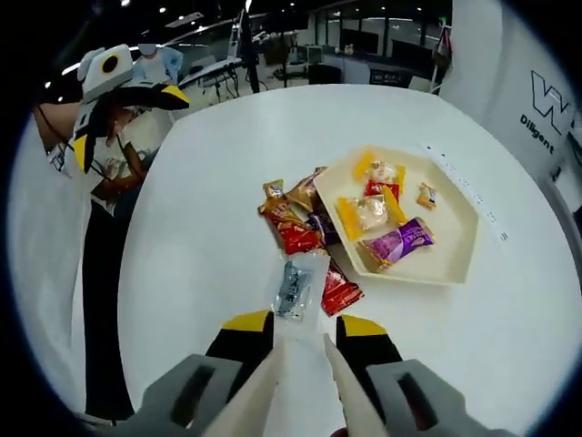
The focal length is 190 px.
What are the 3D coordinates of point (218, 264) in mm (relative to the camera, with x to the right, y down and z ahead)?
(-93, 42, 195)

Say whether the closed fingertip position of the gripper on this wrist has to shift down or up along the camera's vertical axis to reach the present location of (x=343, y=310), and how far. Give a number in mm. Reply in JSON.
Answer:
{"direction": "down", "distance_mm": 23}

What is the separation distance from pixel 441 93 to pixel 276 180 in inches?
109.45

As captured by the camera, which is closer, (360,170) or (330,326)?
(330,326)

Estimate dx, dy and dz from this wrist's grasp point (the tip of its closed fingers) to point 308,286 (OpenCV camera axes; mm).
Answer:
(-6, -3, 34)

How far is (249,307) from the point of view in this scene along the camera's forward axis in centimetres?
16.8

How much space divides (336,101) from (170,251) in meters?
0.52

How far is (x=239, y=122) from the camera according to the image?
394 mm

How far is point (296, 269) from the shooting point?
6.75 inches

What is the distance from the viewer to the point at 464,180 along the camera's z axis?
26.0 centimetres

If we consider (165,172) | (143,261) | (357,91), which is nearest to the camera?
(143,261)

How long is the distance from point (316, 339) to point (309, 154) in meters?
0.26

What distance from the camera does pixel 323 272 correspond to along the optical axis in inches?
6.52

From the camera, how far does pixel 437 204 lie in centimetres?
21.8

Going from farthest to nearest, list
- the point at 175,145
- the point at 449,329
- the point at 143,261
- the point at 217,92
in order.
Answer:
the point at 217,92
the point at 175,145
the point at 143,261
the point at 449,329

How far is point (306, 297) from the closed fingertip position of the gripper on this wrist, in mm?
31

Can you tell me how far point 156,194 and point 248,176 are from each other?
186 millimetres

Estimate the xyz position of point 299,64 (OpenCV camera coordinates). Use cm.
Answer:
(-7.1, -362.1, 315.2)

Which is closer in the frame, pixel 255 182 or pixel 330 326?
pixel 330 326

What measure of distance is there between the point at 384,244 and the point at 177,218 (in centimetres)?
27.0

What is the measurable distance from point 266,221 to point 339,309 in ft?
0.42

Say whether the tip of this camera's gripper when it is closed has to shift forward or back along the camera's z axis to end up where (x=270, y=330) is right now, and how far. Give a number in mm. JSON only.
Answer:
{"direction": "back", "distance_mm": 45}

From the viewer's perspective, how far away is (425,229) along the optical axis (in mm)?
183

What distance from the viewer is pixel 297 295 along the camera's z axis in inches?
6.25

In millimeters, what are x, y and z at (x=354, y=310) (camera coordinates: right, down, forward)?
(48, 79, 162)

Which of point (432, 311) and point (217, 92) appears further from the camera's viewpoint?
point (217, 92)

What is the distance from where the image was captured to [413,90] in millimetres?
616
